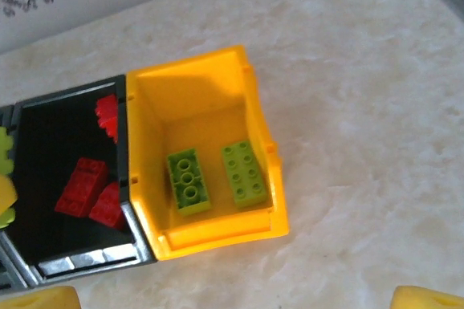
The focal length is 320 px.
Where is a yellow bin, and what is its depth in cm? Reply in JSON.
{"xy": [197, 103], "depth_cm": 35.4}
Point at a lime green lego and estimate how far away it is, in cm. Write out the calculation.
Position in the image: (243, 172)
Endpoints: (235, 144), (253, 204)
Size in pixels = √((253 - 235)² + (204 - 144)²) = 63 px
Actual size ≈ 6.5 cm
Depth = focal length × actual size / size in pixels = 320 × 6.5 / 63 = 33.0 cm
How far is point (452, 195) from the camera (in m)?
0.294
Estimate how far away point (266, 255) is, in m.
0.298
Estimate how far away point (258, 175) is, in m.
0.306
